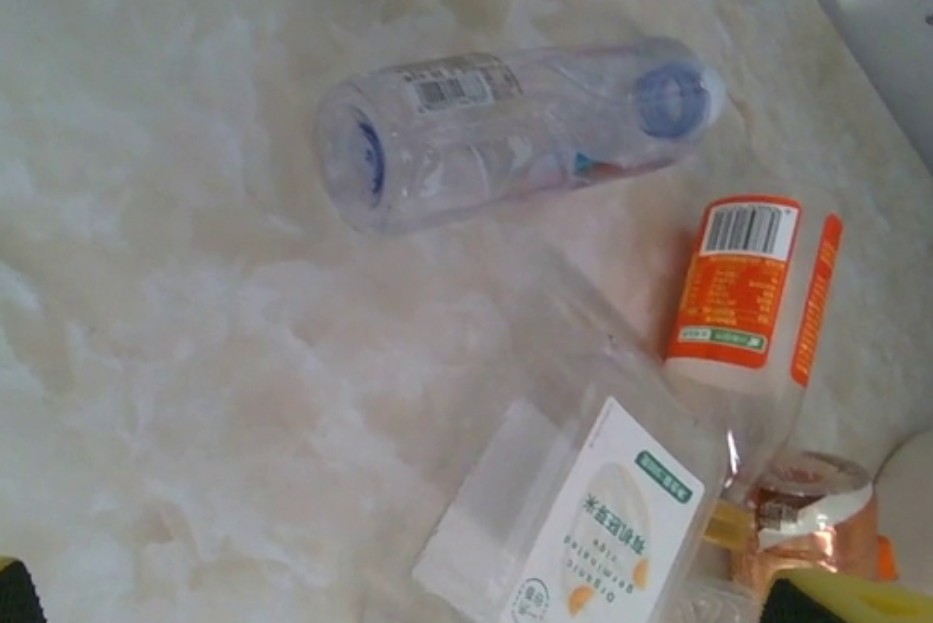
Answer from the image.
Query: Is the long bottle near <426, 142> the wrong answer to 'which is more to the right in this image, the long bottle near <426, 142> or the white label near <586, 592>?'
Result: Yes
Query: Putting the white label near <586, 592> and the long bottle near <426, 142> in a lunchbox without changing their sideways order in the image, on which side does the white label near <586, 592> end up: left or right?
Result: Right
